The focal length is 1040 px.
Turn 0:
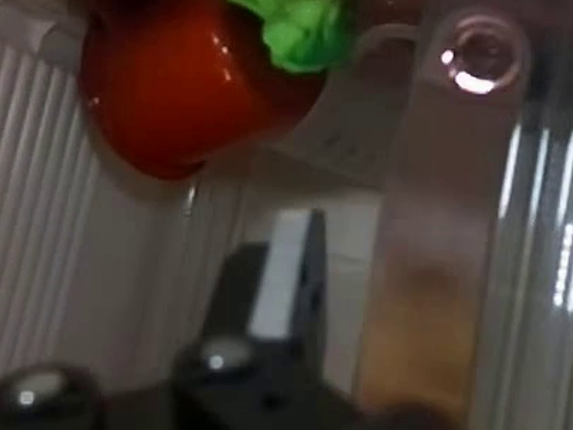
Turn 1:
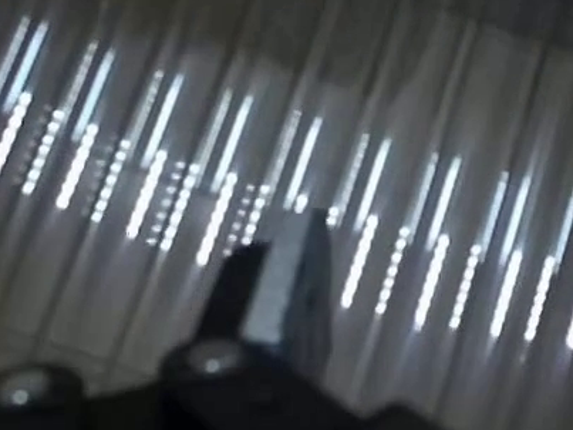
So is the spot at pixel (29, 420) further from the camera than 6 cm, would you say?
Yes.
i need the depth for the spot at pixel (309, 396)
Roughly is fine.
11 cm.
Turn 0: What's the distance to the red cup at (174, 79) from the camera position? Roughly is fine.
48 cm.
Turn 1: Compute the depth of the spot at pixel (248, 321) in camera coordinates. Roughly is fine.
13 cm.
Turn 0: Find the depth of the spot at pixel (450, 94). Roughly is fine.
26 cm.
